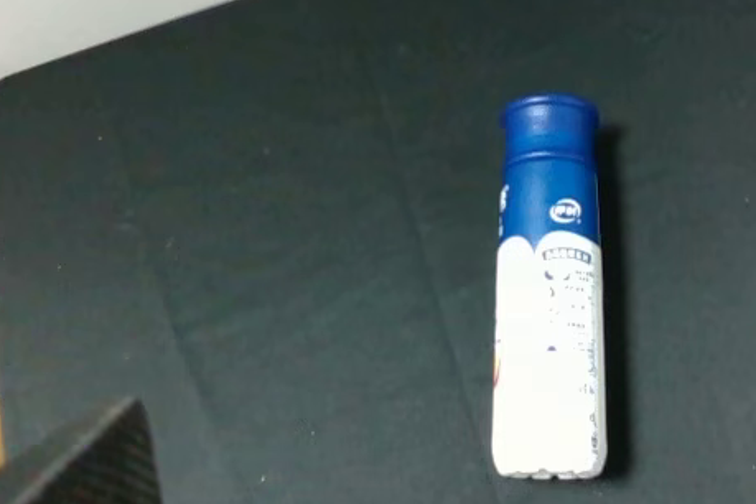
What's the end-to-end length of the bottle located at 547,414, in millimetres? Leave out the unit.
176
Set the gripper width for the bottle located at 547,414: how wide is it, in millimetres? Leave out the unit.
48
